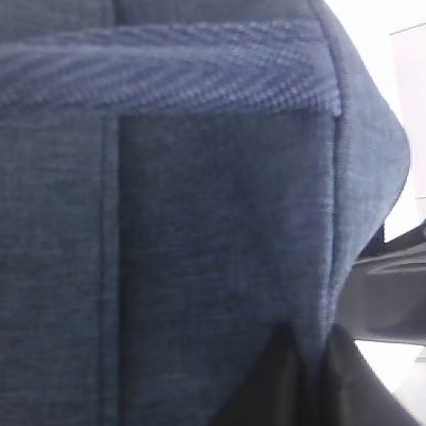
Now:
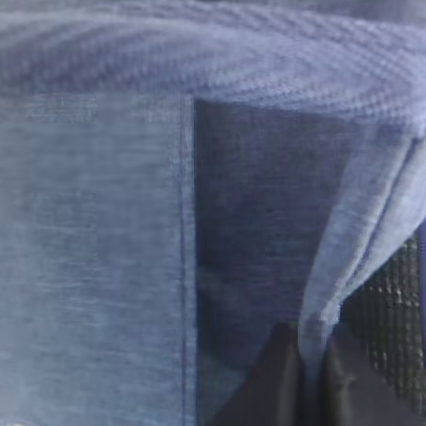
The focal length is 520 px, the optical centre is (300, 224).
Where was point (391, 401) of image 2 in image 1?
on the gripper
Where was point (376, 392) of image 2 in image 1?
on the gripper
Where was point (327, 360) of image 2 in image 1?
on the gripper
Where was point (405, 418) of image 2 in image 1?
on the gripper
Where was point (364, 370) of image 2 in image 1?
on the gripper
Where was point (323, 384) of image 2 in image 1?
on the gripper
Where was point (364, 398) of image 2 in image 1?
on the gripper
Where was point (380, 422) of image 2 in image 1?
on the gripper
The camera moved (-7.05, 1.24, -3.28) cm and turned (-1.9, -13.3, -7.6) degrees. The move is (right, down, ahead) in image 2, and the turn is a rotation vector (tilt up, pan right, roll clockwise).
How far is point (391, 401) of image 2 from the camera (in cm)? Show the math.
In image 1: it moves with the camera, so can't triangulate
Depth ≈ 8.5 cm
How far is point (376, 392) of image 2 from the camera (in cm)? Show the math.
In image 1: it moves with the camera, so can't triangulate
Depth ≈ 8.8 cm
